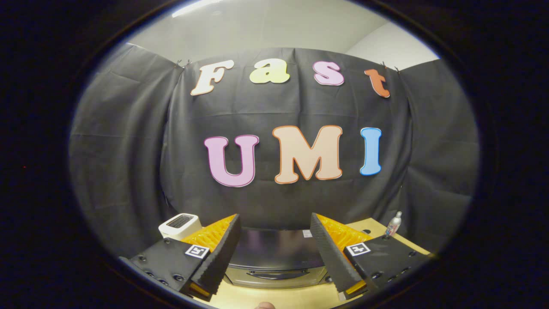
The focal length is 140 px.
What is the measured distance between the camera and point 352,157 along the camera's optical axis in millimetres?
696

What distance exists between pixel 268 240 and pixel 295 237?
0.410 ft

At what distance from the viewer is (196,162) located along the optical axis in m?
0.69

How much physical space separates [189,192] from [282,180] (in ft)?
1.84

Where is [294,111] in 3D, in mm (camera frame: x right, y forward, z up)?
(88, 673, 282)

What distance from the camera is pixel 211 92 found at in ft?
2.22

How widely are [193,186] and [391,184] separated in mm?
1277

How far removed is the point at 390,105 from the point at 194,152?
4.376 feet

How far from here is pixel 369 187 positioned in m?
0.71

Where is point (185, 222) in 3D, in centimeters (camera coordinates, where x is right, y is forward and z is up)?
(-41.9, 47.4, -32.6)

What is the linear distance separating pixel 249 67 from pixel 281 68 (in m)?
0.19

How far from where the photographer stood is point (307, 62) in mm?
669

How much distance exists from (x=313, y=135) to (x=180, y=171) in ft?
2.59

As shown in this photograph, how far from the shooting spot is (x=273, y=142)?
68.2 cm

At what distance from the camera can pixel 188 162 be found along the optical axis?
69.2cm

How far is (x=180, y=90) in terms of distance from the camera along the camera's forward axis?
670 mm

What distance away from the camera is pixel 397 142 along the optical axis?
0.69m

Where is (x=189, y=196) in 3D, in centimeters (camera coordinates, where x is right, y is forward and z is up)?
(-53.4, 70.5, -25.4)
